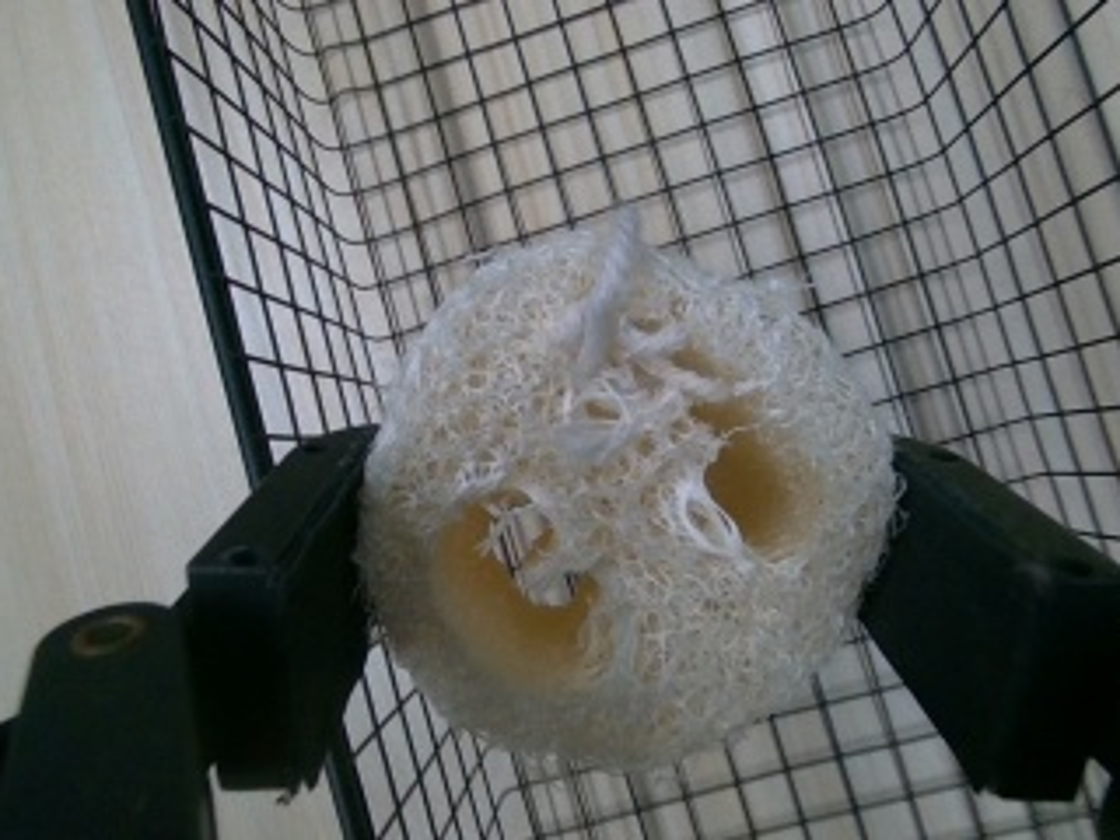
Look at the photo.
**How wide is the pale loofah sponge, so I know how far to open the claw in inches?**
1.9

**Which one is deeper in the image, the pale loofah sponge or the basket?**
basket

